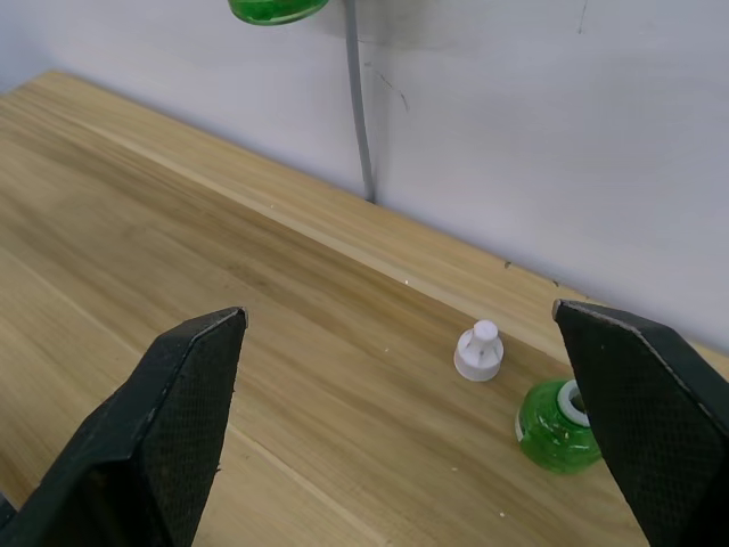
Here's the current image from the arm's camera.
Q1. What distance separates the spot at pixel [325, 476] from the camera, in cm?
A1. 24 cm

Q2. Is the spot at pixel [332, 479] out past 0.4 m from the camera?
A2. No

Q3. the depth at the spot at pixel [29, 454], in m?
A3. 0.26 m

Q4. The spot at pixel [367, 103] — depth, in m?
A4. 0.29 m

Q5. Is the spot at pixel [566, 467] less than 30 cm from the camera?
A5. Yes

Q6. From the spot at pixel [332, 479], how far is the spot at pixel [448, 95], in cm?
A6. 22 cm

